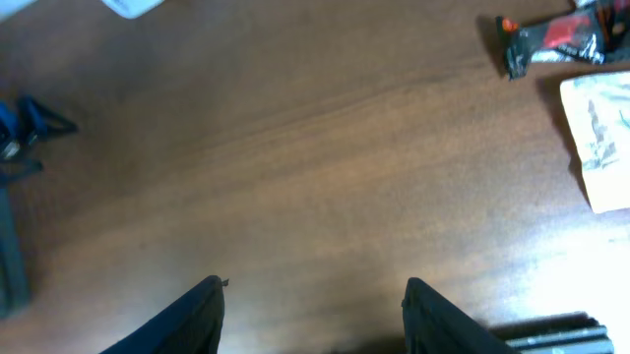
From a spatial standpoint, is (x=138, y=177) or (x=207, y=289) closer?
(x=207, y=289)

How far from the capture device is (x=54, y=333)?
0.570 metres

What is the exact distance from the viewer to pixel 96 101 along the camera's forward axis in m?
0.566

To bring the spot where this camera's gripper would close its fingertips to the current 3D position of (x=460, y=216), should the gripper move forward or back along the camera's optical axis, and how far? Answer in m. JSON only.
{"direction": "forward", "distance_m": 0.302}

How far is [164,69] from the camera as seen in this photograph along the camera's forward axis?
1.732ft

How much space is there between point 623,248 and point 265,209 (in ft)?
1.414

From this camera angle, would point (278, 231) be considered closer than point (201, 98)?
Yes

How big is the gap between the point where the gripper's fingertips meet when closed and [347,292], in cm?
36.2

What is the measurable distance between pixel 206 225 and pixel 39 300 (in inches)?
14.99

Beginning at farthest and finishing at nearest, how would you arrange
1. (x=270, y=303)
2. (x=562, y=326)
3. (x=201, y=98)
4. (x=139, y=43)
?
(x=139, y=43) > (x=201, y=98) > (x=270, y=303) > (x=562, y=326)

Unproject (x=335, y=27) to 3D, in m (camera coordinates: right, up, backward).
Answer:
(0.033, 0.211, -0.451)

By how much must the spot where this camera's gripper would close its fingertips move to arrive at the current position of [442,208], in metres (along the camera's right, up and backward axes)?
(0.165, -0.007, -0.308)

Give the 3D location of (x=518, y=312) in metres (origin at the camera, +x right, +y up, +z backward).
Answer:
(0.245, -0.162, -0.376)

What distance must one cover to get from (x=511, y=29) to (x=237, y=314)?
1.691 ft

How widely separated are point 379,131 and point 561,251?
0.255 metres

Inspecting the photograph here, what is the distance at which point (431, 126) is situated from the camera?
1.347ft

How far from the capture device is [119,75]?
55.4 centimetres

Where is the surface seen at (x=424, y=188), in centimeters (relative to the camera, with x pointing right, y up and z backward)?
(14.5, -1.6, -41.0)

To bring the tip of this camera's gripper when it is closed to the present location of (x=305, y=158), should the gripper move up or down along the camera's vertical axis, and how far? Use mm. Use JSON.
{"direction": "up", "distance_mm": 59}

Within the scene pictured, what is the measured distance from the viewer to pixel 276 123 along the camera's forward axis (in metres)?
0.469

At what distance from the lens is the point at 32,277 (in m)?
0.590

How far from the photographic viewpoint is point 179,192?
1.674ft

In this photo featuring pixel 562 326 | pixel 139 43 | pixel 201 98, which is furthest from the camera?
pixel 139 43

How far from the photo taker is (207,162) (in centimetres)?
49.8

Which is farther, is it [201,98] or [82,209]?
[82,209]

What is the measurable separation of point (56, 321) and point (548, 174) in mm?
809

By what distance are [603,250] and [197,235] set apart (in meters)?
0.527
